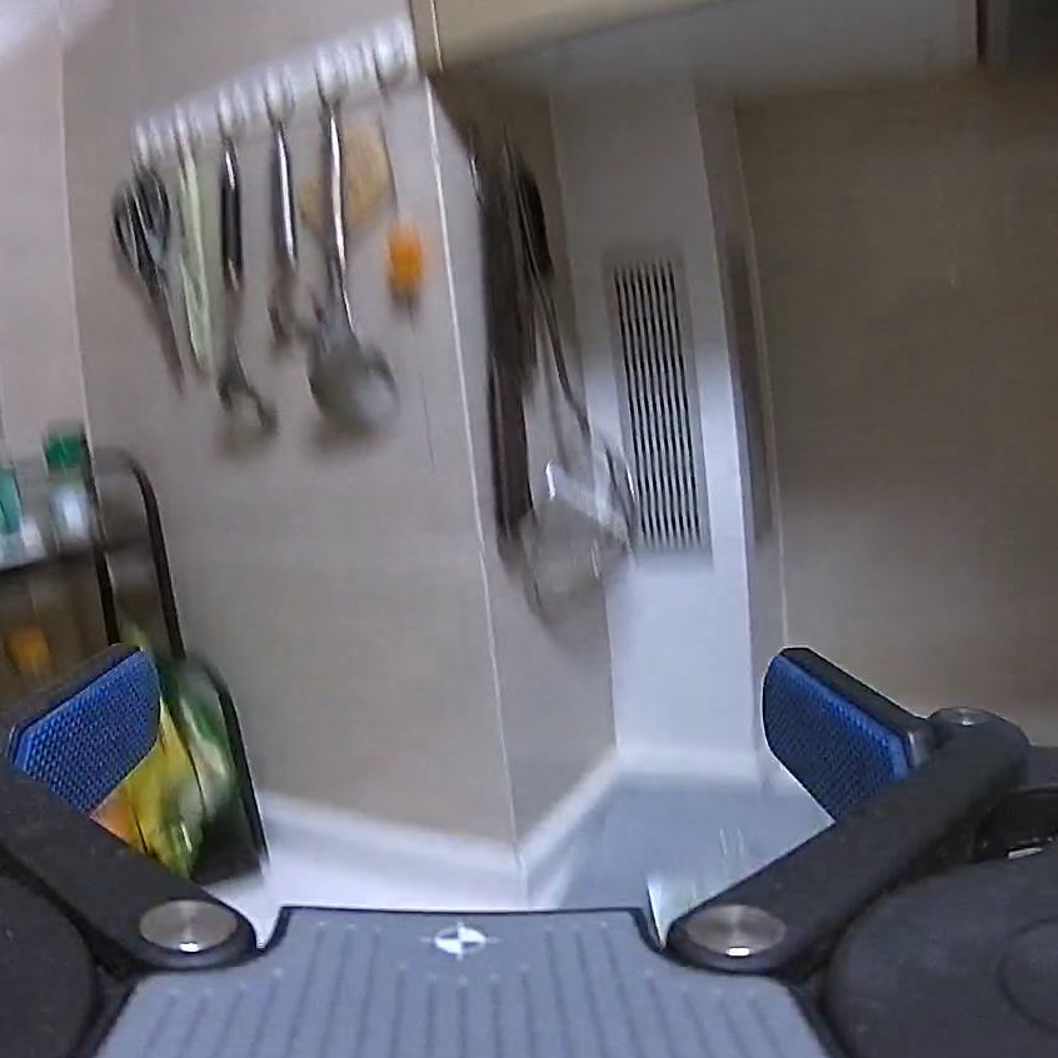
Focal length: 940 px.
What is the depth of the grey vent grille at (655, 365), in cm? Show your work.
Physical size ≈ 28.1 cm
Endpoints: (644, 258), (674, 550)
Size in pixels = √((674 − 644)² + (550 − 258)²) = 294 px
Depth = focal length × physical size / size in pixels = 940 × 28.1 / 294 = 89.8 cm
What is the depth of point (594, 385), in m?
0.900
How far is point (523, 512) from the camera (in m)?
0.754
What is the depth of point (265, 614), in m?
0.862
